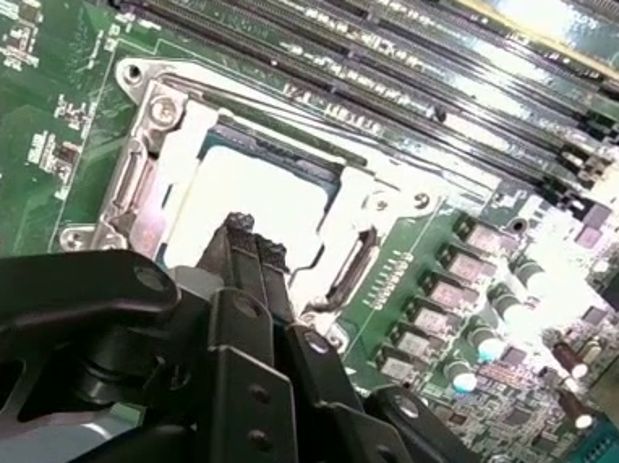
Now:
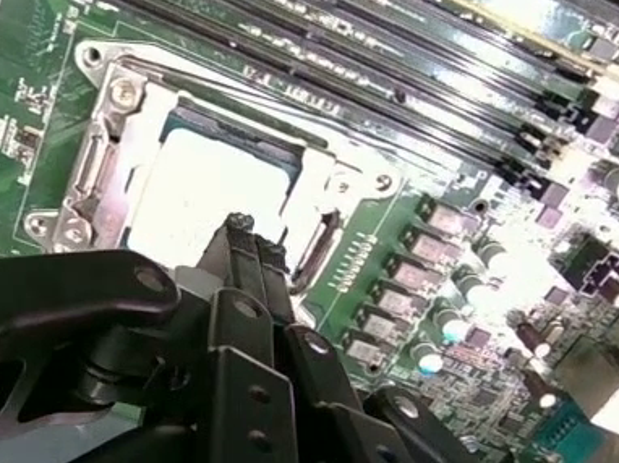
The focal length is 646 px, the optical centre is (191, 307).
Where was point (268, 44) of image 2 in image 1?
[309, 63]
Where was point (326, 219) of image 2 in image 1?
[363, 236]
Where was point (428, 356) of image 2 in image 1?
[462, 375]
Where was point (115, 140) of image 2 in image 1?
[154, 156]
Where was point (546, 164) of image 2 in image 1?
[589, 184]
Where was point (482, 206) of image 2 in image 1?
[520, 225]
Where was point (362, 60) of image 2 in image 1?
[403, 79]
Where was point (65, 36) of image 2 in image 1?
[106, 53]
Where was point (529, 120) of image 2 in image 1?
[570, 140]
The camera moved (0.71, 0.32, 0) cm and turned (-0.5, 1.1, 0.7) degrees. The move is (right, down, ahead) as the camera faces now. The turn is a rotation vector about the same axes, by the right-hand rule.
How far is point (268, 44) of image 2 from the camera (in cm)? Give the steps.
In image 1: (309, 63)
Lens distortion: small
Without the rotation = (309, 63) rotated by (0.5, -1.1, -0.7) degrees = (294, 56)
Shift in x = 294 - 268 = 26 px
Pixels from centre = 294 - 191 = 103 px
Depth = (focal length * move right - pixels from centre * move ahead) / shift = (646 * 0.71 - 103 * 0) / 26 = (458.66 - 0) / 26 = 458.66 / 26 = 17.6 cm
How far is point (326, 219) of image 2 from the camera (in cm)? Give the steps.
In image 1: (363, 236)
Lens distortion: small
Without the rotation = (363, 236) rotated by (0.5, -1.1, -0.7) degrees = (349, 229)
Shift in x = 349 - 326 = 23 px
Pixels from centre = 349 - 191 = 158 px
Depth = (focal length * move right - pixels from centre * move ahead) / shift = (646 * 0.71 - 158 * 0) / 23 = (458.66 - 0) / 23 = 458.66 / 23 = 19.9 cm
